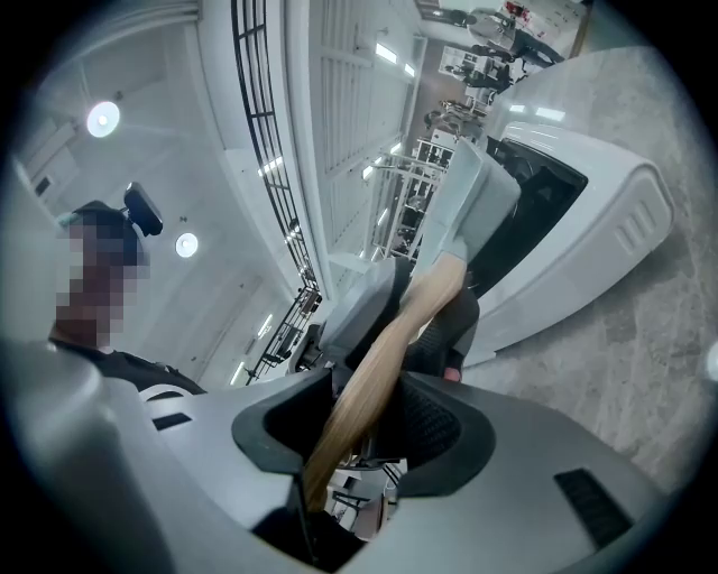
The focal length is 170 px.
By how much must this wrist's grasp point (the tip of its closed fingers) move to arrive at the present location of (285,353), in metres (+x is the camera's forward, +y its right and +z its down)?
(4.040, -2.045, 1.733)

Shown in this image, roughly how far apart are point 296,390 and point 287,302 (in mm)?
6595

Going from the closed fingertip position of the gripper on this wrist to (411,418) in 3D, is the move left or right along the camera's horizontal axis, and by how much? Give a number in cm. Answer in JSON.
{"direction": "right", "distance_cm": 3.1}

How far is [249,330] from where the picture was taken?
522.7 centimetres

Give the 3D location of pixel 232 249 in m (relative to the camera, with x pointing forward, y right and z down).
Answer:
(3.786, -3.413, -0.999)

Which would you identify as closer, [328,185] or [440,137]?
[328,185]

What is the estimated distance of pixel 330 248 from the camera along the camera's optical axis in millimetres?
3445

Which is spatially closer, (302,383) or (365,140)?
(302,383)

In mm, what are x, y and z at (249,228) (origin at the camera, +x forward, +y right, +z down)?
(3935, -3024, -1591)

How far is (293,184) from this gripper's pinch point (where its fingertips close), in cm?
276.5

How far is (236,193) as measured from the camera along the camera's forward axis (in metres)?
3.069

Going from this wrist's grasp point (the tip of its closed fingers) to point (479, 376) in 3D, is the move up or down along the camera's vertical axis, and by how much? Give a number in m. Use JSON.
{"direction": "down", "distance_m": 0.066}

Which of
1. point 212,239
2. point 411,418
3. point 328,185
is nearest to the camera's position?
point 411,418

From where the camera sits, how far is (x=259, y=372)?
153.59 inches

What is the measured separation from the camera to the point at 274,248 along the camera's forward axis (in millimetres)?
4546

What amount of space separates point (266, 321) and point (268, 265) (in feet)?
7.042

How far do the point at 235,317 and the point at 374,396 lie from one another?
609.3cm

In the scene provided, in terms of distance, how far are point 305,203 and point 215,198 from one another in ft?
7.904

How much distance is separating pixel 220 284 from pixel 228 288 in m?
0.320

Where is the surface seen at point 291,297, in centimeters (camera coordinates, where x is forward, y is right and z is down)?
(598.0, -262.3, 38.8)

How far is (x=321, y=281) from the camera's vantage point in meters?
4.206

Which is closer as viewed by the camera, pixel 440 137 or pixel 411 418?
pixel 411 418

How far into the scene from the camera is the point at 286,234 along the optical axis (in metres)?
3.620

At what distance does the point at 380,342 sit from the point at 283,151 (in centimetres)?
265.1

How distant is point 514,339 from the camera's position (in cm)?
13.3

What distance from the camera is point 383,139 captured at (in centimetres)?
351.8

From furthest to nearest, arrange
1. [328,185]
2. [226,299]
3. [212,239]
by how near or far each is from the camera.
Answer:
[226,299], [212,239], [328,185]
